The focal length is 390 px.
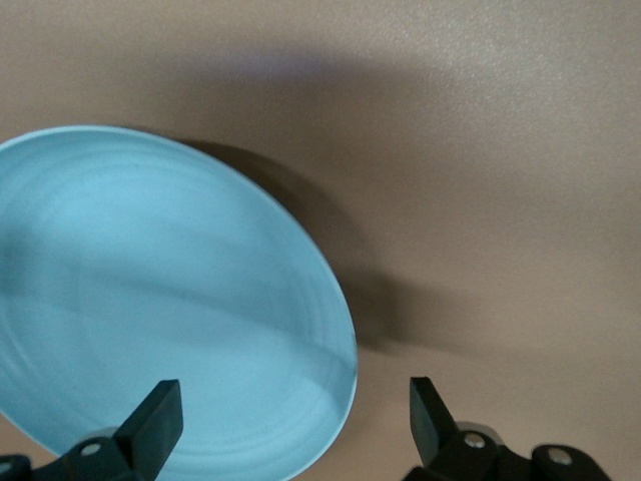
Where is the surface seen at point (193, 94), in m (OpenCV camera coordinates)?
(-0.052, -0.059, 0.154)

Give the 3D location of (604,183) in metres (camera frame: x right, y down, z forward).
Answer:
(0.109, -0.023, 0.149)

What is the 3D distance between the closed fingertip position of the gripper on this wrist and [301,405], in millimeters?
43

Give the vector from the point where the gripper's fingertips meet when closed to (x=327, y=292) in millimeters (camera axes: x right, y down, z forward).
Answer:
(13, -38, 7)

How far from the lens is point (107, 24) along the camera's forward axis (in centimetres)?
14.7

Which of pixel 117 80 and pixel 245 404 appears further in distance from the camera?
pixel 245 404

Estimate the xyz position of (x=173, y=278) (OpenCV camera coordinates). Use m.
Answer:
(-0.071, 0.017, 0.185)

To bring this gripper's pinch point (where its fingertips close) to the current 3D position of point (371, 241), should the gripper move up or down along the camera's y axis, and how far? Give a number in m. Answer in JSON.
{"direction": "up", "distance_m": 0.060}

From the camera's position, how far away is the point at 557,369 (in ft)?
0.60

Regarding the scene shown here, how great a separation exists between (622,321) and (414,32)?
5.96 inches

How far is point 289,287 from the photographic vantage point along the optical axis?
17.9 centimetres

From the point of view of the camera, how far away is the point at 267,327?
0.620ft

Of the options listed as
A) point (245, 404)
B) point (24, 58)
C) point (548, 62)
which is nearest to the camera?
point (548, 62)

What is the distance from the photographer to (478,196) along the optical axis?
0.513 ft

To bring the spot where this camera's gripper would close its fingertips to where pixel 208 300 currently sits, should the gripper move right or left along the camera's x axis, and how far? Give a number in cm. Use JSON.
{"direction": "left", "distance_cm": 4.4}

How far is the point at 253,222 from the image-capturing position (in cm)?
16.8

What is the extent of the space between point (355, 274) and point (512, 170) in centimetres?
7.7

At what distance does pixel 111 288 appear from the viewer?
0.19 metres

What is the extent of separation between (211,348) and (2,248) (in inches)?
4.37

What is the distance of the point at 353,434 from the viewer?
0.21 metres

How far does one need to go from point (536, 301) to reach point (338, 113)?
0.12m

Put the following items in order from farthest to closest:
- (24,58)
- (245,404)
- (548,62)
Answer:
(245,404) > (24,58) > (548,62)

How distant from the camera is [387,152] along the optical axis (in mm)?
154

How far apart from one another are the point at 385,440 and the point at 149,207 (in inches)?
6.73

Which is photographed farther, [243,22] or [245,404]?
[245,404]

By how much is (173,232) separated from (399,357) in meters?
0.12

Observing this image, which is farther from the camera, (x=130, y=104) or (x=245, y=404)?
(x=245, y=404)
